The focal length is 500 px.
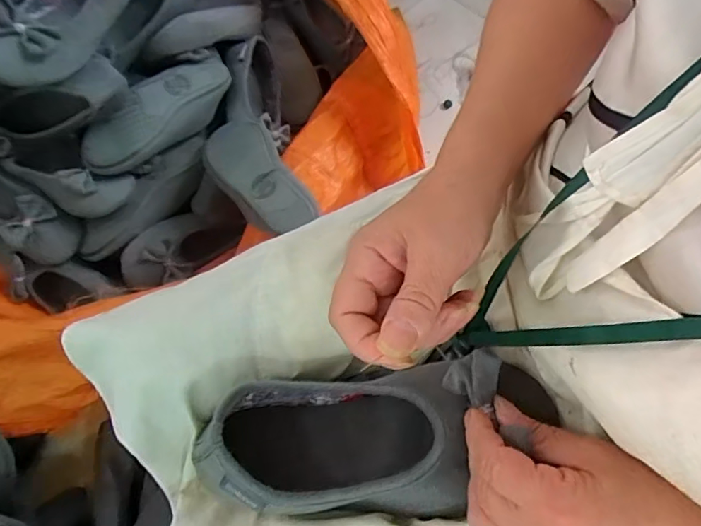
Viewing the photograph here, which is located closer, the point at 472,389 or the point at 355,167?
the point at 472,389

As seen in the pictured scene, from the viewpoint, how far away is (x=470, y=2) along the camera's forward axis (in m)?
1.147

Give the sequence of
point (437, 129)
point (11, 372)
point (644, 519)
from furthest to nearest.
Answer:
point (437, 129)
point (11, 372)
point (644, 519)

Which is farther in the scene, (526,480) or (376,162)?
(376,162)

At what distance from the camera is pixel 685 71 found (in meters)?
0.183

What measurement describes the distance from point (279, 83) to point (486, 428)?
2.351 ft

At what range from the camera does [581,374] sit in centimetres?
24.7

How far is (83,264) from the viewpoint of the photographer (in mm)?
735

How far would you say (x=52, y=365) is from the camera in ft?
2.021

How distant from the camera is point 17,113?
0.666 meters

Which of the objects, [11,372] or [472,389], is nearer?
[472,389]

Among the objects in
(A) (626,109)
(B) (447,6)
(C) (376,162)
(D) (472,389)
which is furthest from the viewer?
(B) (447,6)

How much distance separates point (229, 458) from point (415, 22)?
3.443 feet

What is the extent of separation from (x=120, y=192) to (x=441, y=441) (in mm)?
581

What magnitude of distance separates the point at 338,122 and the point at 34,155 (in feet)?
1.464

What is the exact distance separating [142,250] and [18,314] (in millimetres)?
203

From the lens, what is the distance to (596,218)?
22.9 cm

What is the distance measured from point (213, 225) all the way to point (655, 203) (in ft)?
2.165

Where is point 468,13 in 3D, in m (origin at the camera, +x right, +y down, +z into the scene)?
(0.269, -0.568, 1.133)

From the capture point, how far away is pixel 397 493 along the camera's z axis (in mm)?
312

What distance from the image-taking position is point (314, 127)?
766 millimetres

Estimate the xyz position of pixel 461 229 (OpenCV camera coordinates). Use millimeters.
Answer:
(57, -17, 253)

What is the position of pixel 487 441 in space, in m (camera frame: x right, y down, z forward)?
(0.076, 0.099, 0.277)
